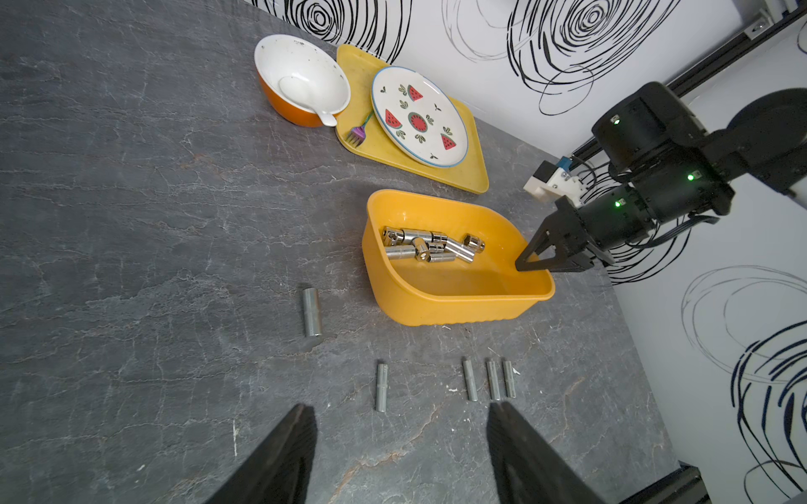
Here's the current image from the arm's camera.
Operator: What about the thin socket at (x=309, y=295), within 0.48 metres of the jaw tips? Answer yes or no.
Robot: Yes.
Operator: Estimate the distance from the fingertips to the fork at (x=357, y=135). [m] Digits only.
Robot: 0.409
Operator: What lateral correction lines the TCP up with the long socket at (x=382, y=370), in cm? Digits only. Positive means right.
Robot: -2.0
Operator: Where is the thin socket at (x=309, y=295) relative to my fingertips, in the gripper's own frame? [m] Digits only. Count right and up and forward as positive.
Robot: (-0.097, -0.084, +0.189)
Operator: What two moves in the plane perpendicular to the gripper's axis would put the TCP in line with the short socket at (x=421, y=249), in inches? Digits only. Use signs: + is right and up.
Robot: (+1.2, -3.2)
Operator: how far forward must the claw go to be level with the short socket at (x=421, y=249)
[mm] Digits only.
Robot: 290
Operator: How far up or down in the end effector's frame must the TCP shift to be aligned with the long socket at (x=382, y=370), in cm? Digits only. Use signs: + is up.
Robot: -16.2
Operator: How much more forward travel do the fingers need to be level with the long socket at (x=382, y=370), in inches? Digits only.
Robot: 6.5
